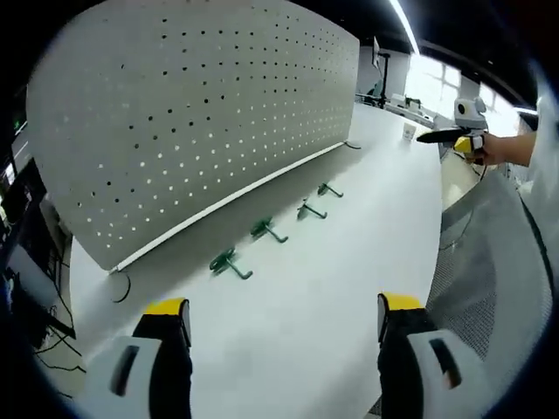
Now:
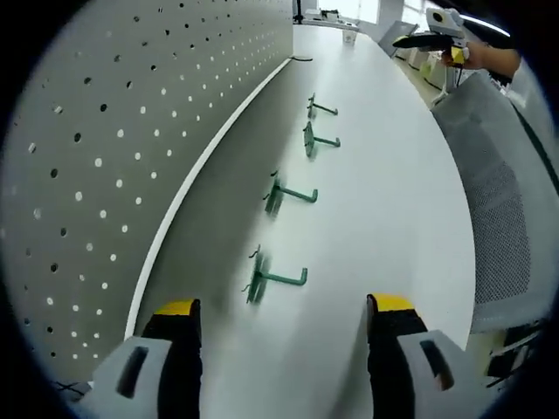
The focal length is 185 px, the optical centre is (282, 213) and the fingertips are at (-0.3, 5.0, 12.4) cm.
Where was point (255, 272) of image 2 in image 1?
[225, 258]
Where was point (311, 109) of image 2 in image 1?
[323, 188]
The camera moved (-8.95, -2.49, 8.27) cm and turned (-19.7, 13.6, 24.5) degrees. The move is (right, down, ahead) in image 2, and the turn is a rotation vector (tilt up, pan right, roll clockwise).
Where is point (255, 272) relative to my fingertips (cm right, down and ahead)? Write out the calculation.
Match in image 1: (225, 258)
Lens distortion: small
Corrected for the turn = (225, 258) rotated by (19.7, -13.6, -24.5) degrees = (190, 226)
Shift in x = 190 - 255 = -65 px
Pixels from centre = 190 - 282 = -92 px
Depth = (focal length * move right - pixels from centre * move ahead) / shift = (185 * (-8.95) - (-92) * 8.27) / (-65) = (-1655.75 - (-760.84)) / (-65) = -894.91 / (-65) = 13.8 cm
Right of the camera ≈ -2.1 cm
Down from the camera ≈ 4.6 cm
Offset = (right, down, depth) - fingertips = (-2.1, 4.6, 13.8) - (-0.3, 5.0, 12.4) = (-1.8, -0.4, 1.4) cm
Between the fingers? maybe
